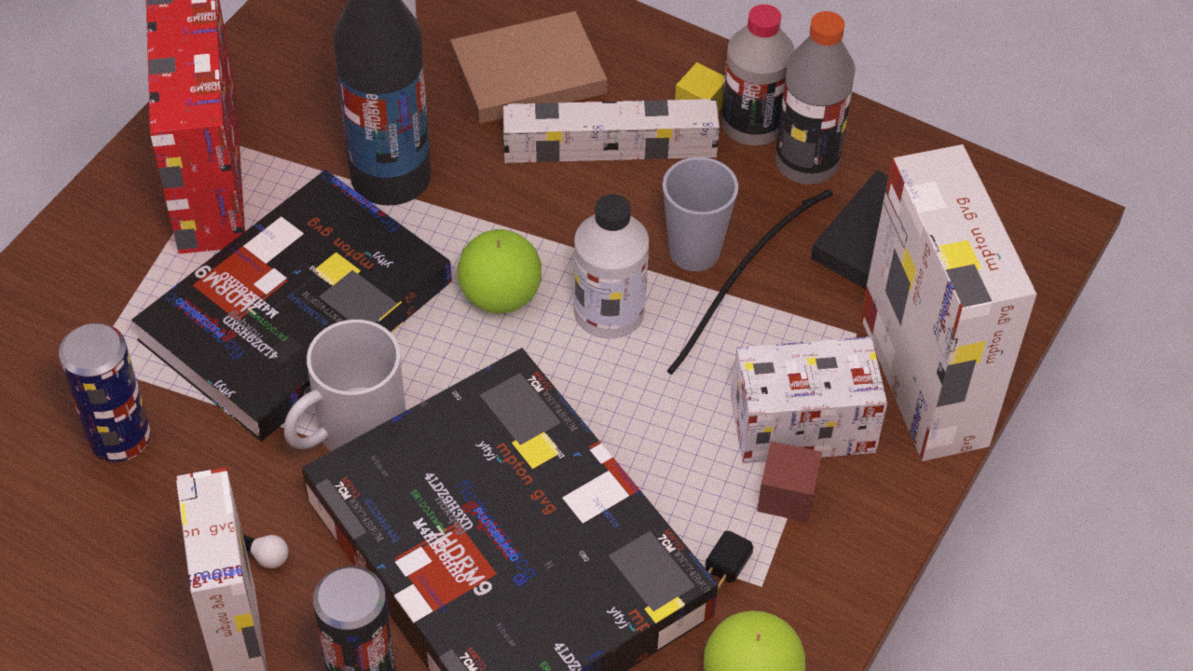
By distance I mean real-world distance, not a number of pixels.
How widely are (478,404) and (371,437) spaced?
3.67 inches

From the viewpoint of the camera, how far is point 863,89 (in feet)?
9.386

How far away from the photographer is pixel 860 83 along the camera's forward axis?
9.406 ft

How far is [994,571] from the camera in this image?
2.406m

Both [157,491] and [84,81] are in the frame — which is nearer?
[157,491]

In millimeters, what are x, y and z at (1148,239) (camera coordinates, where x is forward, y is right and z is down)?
(2708, 727, -126)

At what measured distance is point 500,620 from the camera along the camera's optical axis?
1.593 m

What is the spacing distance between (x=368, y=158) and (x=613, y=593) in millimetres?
491

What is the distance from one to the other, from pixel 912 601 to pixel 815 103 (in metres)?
0.763

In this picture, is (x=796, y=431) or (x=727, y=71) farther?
(x=727, y=71)

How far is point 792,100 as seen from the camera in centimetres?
185.9

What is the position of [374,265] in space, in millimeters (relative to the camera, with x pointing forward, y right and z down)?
(1828, -198, -63)

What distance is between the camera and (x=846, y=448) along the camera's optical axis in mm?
1744

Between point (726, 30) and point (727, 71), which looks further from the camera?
point (726, 30)

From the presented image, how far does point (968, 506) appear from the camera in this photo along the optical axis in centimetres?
245.9

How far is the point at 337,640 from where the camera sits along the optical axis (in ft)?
4.979

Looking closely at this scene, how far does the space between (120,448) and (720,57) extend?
0.710 metres
